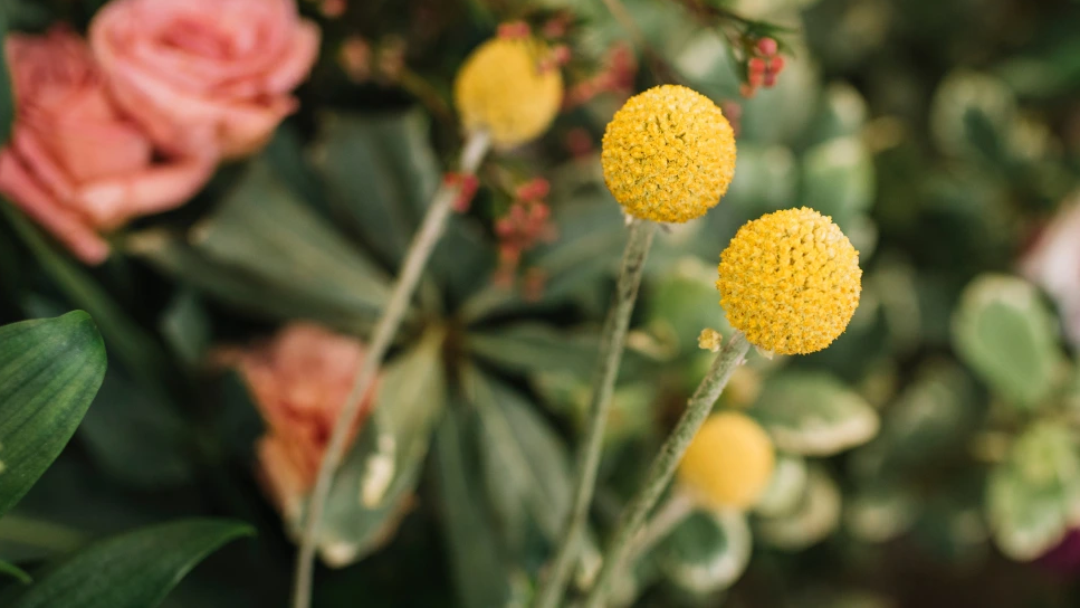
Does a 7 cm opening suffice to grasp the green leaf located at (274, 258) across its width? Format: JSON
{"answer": true}

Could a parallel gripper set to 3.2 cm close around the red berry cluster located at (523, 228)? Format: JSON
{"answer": true}

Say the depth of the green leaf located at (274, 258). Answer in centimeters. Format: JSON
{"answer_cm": 31.3}

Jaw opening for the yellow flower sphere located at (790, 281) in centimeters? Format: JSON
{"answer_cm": 2.6}

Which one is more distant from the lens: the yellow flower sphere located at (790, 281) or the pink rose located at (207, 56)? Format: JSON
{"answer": "pink rose"}

